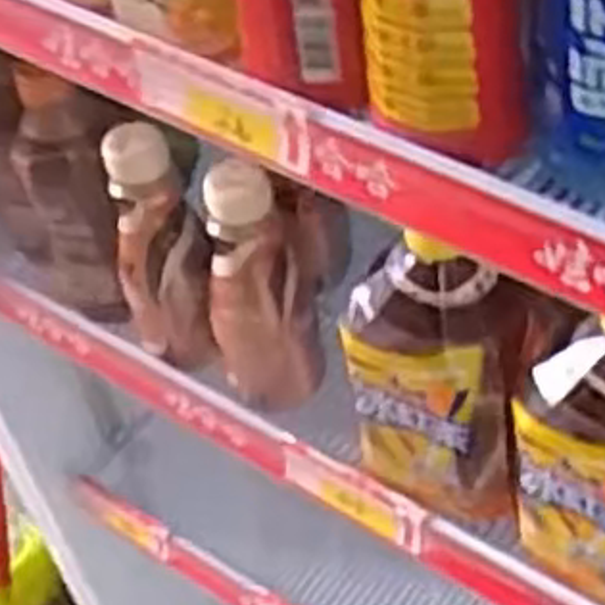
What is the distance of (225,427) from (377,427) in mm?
132

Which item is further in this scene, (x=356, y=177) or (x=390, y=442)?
(x=390, y=442)

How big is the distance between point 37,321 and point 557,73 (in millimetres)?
471

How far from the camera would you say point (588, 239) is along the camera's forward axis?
43.6cm

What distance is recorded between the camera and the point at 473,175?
462 millimetres

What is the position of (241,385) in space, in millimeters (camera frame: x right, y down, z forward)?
(-34, 47, 739)

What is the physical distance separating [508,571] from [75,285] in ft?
1.056

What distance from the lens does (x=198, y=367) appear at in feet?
2.526

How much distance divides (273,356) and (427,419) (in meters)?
0.134

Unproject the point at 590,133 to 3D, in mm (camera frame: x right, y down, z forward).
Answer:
(102, -60, 442)

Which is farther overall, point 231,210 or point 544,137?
point 231,210

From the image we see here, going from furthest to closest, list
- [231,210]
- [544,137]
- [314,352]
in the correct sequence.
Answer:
[314,352] → [231,210] → [544,137]

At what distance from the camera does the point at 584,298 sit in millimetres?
452

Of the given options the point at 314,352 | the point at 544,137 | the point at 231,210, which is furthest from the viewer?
the point at 314,352

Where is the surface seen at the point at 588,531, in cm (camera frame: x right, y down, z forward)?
(13.4, 10.7, 59.4)

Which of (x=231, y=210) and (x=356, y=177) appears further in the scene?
(x=231, y=210)

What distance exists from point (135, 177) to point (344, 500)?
210 mm

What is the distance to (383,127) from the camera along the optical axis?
1.583 feet

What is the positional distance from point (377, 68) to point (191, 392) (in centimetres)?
33.8

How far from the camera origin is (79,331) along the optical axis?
0.806 m

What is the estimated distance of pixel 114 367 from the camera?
0.799m

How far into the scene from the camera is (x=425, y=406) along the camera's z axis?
1.982 feet

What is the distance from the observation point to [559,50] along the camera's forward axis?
1.394ft
